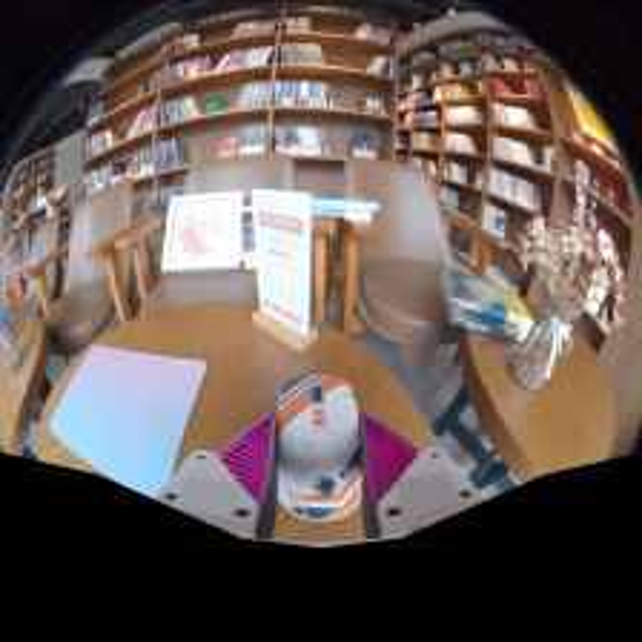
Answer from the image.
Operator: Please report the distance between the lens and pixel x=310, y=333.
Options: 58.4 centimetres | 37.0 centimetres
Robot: 37.0 centimetres
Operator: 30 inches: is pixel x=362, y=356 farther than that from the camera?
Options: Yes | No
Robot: No
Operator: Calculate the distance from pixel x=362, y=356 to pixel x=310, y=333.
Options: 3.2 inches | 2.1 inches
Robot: 3.2 inches
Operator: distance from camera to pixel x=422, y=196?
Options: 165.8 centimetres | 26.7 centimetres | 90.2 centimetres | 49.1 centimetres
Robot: 90.2 centimetres
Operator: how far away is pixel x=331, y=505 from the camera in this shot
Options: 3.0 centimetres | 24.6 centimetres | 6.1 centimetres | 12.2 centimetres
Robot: 12.2 centimetres
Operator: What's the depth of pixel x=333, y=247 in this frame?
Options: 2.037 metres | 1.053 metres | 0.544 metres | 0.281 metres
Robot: 1.053 metres
